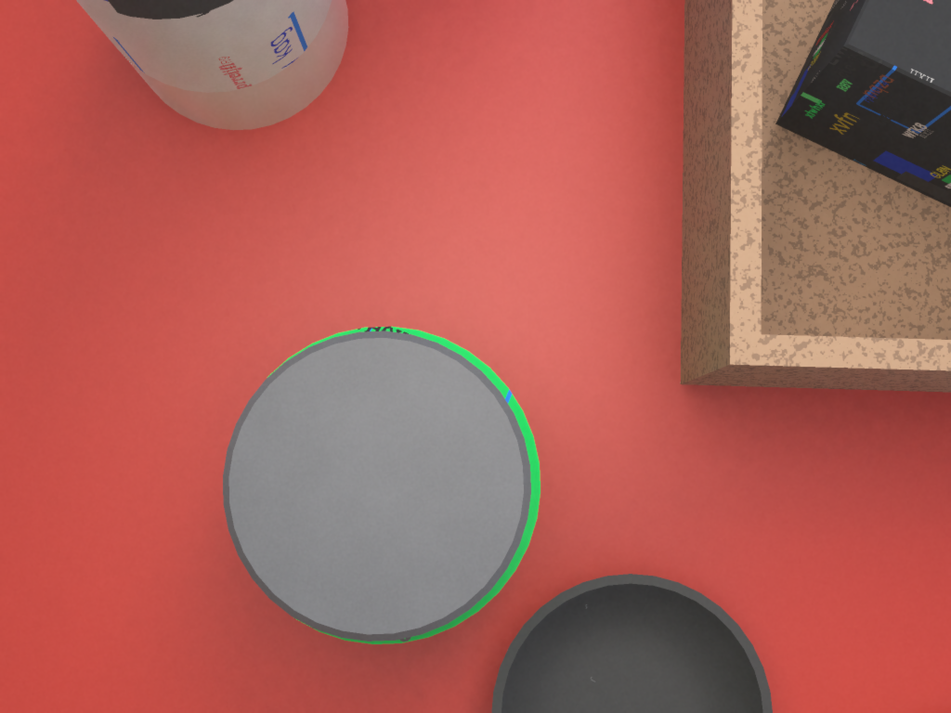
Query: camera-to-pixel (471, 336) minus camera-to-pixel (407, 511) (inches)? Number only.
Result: 3.9
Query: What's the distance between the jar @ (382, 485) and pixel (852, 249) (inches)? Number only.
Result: 7.6
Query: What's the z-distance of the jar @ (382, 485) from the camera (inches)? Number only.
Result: 11.4
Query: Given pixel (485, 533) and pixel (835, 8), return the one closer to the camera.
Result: pixel (485, 533)
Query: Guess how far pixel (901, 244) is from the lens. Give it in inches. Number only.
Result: 15.3
